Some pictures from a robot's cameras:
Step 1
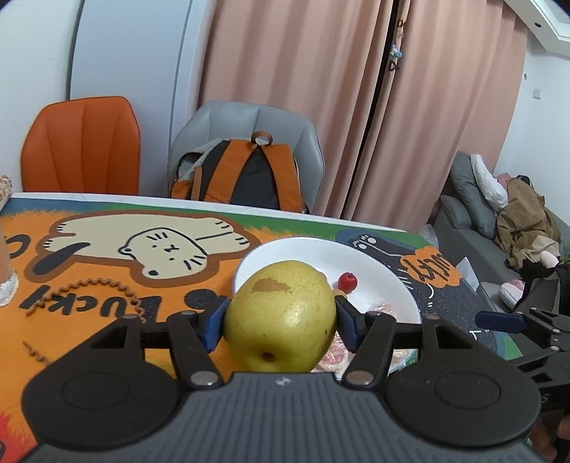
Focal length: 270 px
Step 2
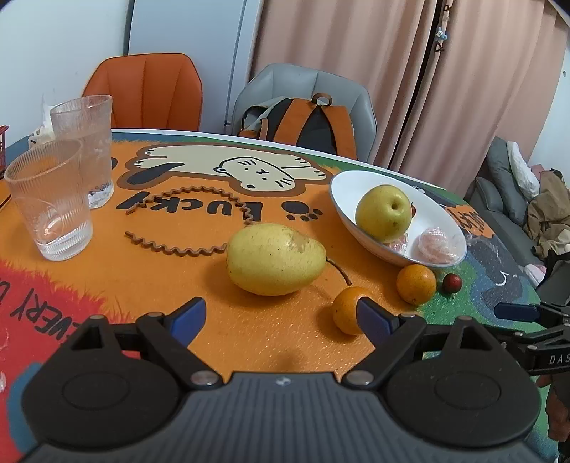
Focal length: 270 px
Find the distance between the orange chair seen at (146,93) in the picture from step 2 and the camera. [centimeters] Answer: Measured from the camera, the orange chair seen at (146,93) in the picture from step 2 is 81.1 centimetres away.
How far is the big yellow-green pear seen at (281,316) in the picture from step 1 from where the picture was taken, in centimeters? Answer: The camera sees the big yellow-green pear seen at (281,316) in the picture from step 1 at a depth of 10.9 centimetres.
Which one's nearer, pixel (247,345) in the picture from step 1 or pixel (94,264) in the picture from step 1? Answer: In the comparison between pixel (247,345) in the picture from step 1 and pixel (94,264) in the picture from step 1, the closer to the camera is pixel (247,345) in the picture from step 1.
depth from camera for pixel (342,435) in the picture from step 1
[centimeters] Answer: From the look of it, pixel (342,435) in the picture from step 1 is 4.1 centimetres from the camera.
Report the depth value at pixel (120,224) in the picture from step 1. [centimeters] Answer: Pixel (120,224) in the picture from step 1 has a depth from the camera of 35.6 centimetres.
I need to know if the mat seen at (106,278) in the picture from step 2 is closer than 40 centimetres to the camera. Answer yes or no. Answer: Yes
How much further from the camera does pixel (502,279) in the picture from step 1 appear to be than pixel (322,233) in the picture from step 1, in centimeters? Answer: Subtracting the depth of pixel (322,233) in the picture from step 1 from that of pixel (502,279) in the picture from step 1 gives 70.6 centimetres.
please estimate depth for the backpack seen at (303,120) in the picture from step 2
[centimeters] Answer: Measured from the camera, the backpack seen at (303,120) in the picture from step 2 is 73.9 centimetres away.
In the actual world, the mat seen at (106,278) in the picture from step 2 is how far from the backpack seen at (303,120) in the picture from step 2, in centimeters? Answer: The direct distance between the mat seen at (106,278) in the picture from step 2 and the backpack seen at (303,120) in the picture from step 2 works out to 69.9 centimetres.
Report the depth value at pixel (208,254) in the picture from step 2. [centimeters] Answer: The picture puts pixel (208,254) in the picture from step 2 at a depth of 25.0 centimetres.
